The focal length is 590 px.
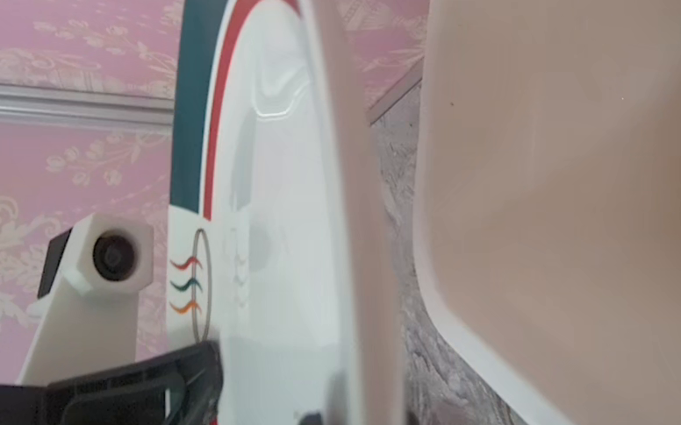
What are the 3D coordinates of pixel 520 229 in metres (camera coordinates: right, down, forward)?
(0.080, 0.005, 0.263)

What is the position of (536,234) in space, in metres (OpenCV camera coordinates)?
(0.087, 0.007, 0.264)

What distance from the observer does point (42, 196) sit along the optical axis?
802 mm

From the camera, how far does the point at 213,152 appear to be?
190 millimetres

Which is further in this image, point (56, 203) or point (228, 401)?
point (56, 203)

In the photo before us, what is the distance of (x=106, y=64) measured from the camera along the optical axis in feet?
2.39

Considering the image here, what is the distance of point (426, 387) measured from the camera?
0.65 meters

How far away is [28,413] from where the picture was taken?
0.22 metres

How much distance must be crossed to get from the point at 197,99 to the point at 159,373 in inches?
3.33

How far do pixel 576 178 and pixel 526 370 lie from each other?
0.359ft

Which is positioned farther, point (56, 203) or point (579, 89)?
point (56, 203)

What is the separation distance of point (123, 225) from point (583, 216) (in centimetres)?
20.9

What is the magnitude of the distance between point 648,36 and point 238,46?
20.4 centimetres

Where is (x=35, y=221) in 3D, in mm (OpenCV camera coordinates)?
(-402, 5, 797)

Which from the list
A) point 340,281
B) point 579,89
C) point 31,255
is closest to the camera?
point 340,281

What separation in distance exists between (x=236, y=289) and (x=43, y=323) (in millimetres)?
117

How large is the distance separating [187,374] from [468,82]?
155 mm

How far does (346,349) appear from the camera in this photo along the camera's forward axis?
79 mm

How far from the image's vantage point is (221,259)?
19.2cm

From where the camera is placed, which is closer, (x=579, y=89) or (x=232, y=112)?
(x=232, y=112)

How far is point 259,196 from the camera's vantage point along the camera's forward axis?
16.4 cm

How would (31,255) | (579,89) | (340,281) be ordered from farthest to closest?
1. (31,255)
2. (579,89)
3. (340,281)

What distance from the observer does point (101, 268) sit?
266 millimetres
